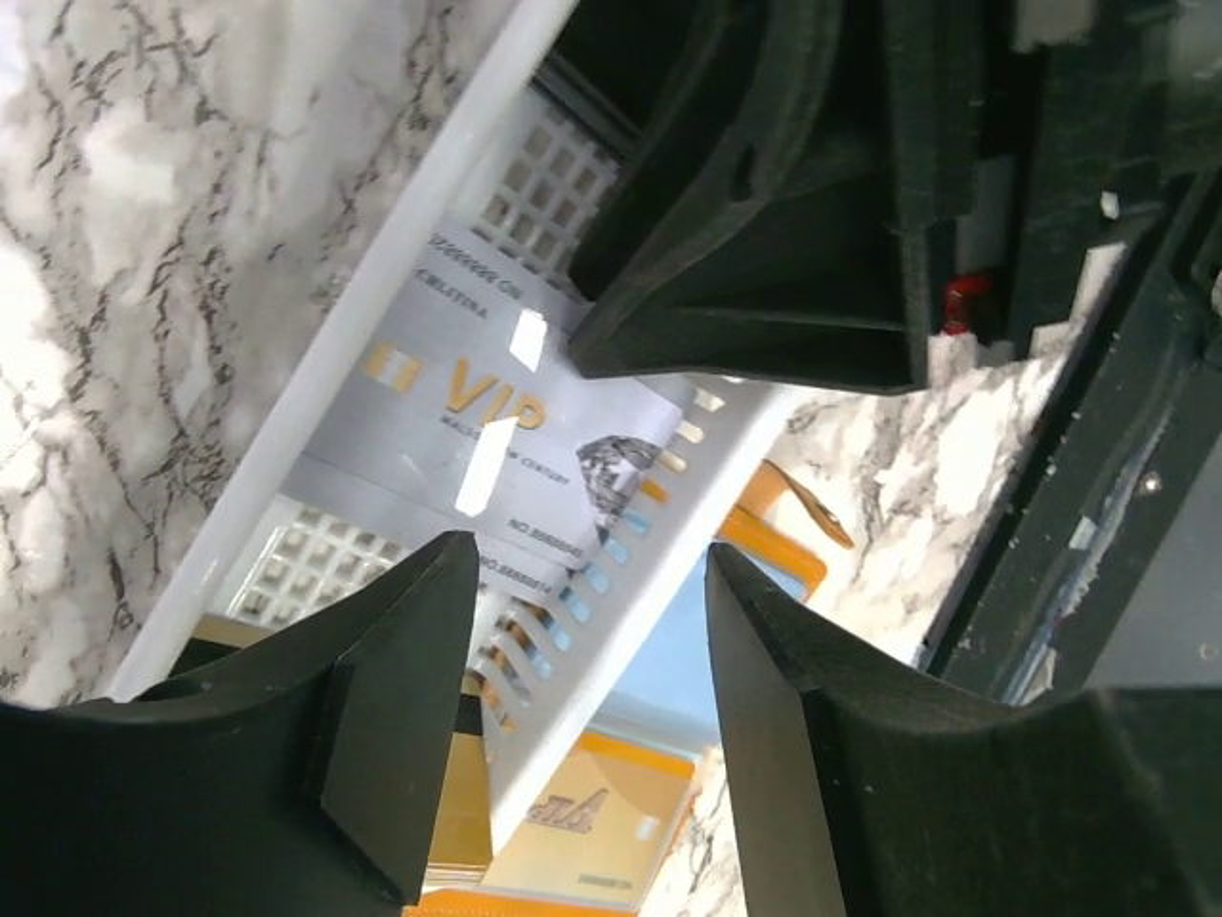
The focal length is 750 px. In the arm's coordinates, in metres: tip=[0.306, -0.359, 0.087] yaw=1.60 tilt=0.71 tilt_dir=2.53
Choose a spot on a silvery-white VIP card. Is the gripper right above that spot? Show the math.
Silvery-white VIP card: pixel (478, 411)
Spot straight below the gripper: (499, 482)
Gap right in the picture ~ -0.004 m
Gap up in the picture ~ 0.019 m
Picture right, in the arm's axes = (cos(yaw), sin(yaw)) = (cos(1.60), sin(1.60)) = (-0.029, 1.000)
Picture up, in the arm's axes = (-sin(yaw), cos(yaw)) = (-1.000, -0.029)
Move = gap right * picture right + gap up * picture up = -0.004 * (-0.029, 1.000) + 0.019 * (-1.000, -0.029) = (-0.019, -0.005) m
Goal = tip + move = (0.306, -0.359) + (-0.019, -0.005) = (0.287, -0.364) m
Length of the move = sqrt((-0.019)**2 + (-0.005)**2) = 0.01965 m
Lined up (within 0.02 m)? 0.01965 < 0.02, so yes
